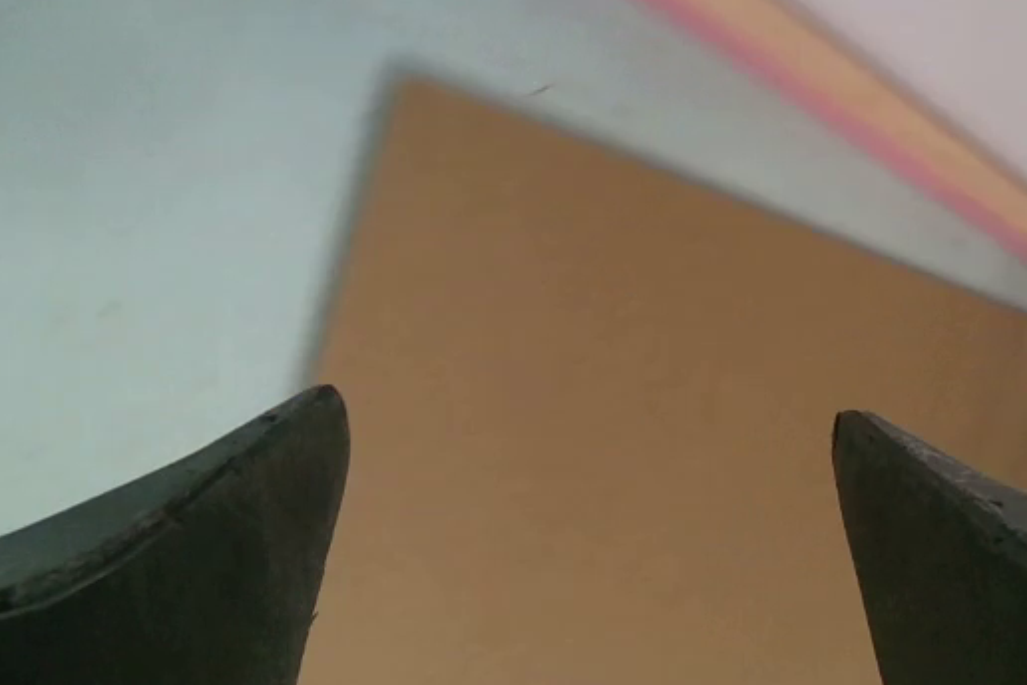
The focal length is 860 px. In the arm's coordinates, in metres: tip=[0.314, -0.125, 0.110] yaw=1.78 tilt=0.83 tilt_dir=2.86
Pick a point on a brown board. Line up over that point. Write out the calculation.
Brown board: at (610, 339)
Spot straight below the gripper: (422, 343)
Offset right in the picture ≈ 0.058 m
Offset up in the picture ≈ -0.004 m
Picture right, in the arm's axes = (cos(yaw), sin(yaw)) = (cos(1.78), sin(1.78)) = (-0.208, 0.978)
Picture up, in the arm's axes = (-sin(yaw), cos(yaw)) = (-0.978, -0.208)
Move = offset right * picture right + offset up * picture up = 0.058 * (-0.208, 0.978) + (-0.004) * (-0.978, -0.208) = (-0.008, 0.058) m
Goal = tip + move = (0.314, -0.125) + (-0.008, 0.058) = (0.306, -0.067) m
Distance to move = sqrt((-0.008)^2 + 0.058^2) = 0.059 m
Lined up to begin with (within 0.02 m)? 0.059 >= 0.02, so no
